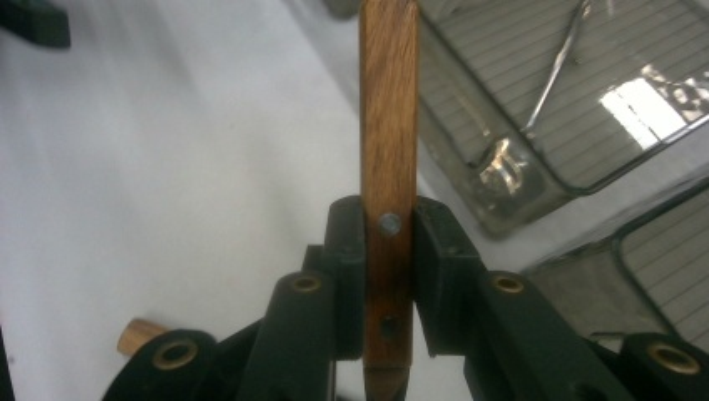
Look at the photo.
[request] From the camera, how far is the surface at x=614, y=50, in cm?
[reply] That's 25.6 centimetres.
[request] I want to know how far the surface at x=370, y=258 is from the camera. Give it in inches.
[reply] Somewhere near 3.3 inches.
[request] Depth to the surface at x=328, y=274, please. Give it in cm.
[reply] Somewhere near 6.7 centimetres.
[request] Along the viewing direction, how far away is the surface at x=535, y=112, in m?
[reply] The camera is 0.234 metres from the surface at x=535, y=112.
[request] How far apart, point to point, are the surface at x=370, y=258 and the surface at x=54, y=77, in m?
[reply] I'd say 0.259 metres.
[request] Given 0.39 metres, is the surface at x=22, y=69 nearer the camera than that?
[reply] yep
